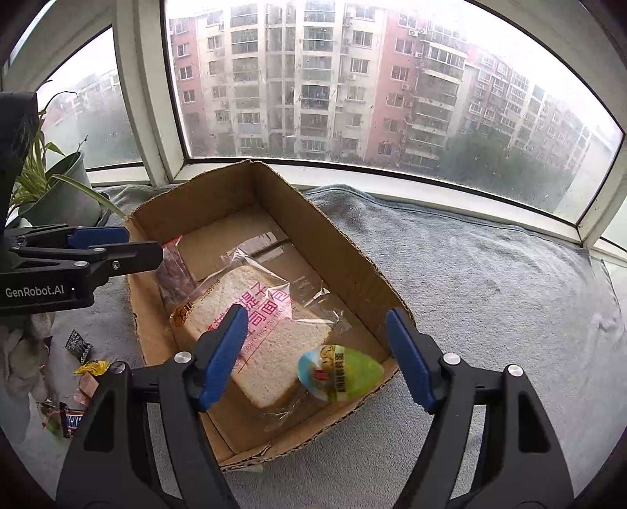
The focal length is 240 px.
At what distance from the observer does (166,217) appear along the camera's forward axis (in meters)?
0.237

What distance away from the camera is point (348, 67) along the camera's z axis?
225 mm

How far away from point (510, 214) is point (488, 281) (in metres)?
0.168

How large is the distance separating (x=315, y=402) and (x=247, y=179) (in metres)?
0.246

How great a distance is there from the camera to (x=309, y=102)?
266 mm

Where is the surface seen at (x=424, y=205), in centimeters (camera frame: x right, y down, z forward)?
(15.5, -6.1, 31.4)

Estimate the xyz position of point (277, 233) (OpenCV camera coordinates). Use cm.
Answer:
(-4.1, -1.7, 26.7)

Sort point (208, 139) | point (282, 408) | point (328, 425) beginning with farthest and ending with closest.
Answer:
point (208, 139) > point (282, 408) > point (328, 425)

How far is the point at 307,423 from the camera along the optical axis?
5.27 inches

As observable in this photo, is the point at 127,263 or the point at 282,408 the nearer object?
the point at 127,263

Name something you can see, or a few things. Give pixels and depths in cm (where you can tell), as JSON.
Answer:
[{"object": "potted plant", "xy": [59, 196]}, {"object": "open cardboard box", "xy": [333, 243], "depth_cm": 20.2}, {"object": "green packet", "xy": [341, 374]}]

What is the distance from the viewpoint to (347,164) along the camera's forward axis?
12.94 inches

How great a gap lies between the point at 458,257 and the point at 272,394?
257 mm

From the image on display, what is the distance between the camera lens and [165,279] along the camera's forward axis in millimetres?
178

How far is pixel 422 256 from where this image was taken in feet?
0.861

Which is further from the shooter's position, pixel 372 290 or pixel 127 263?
pixel 372 290

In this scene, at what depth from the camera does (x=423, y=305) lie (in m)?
0.222

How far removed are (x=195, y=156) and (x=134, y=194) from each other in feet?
0.406
